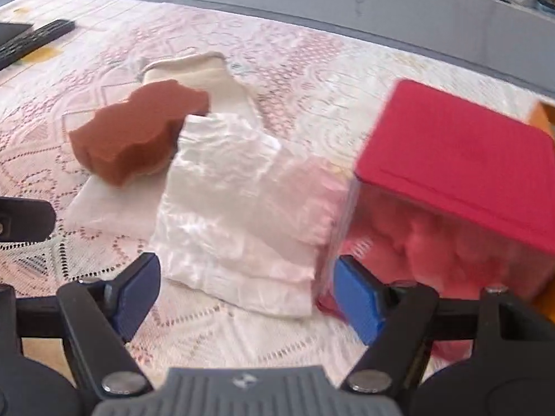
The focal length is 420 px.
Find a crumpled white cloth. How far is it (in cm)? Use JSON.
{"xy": [238, 211], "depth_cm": 26.0}
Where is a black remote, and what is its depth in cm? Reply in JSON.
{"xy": [12, 55], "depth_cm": 49.6}
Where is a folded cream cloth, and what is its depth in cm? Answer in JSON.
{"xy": [194, 74], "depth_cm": 42.9}
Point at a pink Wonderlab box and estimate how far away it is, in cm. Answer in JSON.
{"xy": [462, 189], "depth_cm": 18.1}
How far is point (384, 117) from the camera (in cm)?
22.2
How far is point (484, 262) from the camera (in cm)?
18.2
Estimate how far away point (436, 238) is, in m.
0.191
